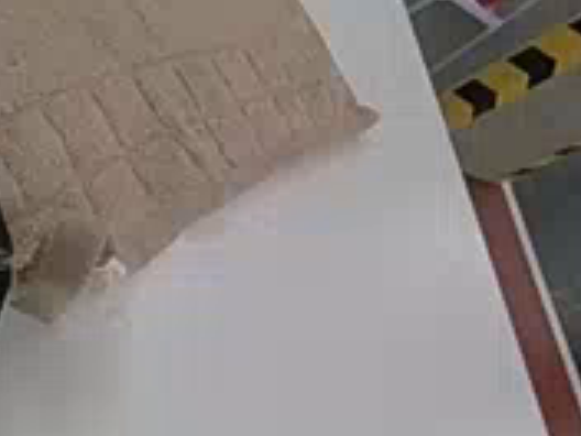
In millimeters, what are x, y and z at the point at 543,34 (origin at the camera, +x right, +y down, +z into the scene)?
(726, -527, 2143)

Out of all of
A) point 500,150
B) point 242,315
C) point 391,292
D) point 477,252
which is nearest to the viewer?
point 242,315

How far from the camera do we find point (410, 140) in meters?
0.500

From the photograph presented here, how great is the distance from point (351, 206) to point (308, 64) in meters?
0.093

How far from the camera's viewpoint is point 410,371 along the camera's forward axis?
0.389 m

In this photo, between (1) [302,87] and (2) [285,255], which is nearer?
(2) [285,255]

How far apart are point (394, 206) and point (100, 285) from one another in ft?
0.762

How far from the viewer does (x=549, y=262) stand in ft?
10.500

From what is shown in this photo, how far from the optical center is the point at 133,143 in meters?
0.302

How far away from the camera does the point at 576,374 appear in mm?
2890

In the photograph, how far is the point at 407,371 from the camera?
15.23 inches

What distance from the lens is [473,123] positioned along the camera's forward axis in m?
2.391

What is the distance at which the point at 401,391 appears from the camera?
0.374 m

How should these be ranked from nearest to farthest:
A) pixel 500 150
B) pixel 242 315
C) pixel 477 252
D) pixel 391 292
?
pixel 242 315 → pixel 391 292 → pixel 477 252 → pixel 500 150

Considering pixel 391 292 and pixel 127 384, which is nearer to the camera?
pixel 127 384

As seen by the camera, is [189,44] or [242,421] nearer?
[242,421]

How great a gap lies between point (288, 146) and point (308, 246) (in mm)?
58

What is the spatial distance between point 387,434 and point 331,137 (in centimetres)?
17.3

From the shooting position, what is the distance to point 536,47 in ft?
7.079

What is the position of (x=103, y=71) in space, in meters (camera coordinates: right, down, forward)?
(-0.081, -0.063, 0.308)

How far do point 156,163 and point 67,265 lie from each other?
80 mm

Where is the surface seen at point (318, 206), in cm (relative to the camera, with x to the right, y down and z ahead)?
(1.4, -0.6, 38.8)

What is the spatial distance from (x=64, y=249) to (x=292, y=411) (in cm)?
12.7
